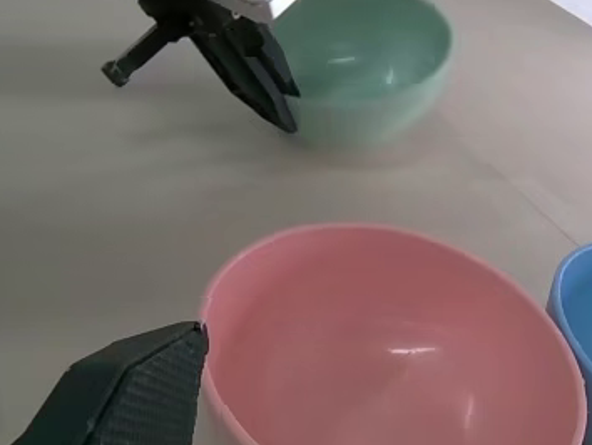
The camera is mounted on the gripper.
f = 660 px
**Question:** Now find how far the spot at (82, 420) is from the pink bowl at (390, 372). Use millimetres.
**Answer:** about 208 mm

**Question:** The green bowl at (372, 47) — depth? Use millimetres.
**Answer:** about 442 mm

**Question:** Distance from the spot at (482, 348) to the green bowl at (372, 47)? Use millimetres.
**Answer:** about 248 mm

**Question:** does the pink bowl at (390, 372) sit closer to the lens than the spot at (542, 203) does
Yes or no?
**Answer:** yes

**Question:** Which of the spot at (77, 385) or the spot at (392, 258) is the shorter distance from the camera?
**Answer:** the spot at (77, 385)

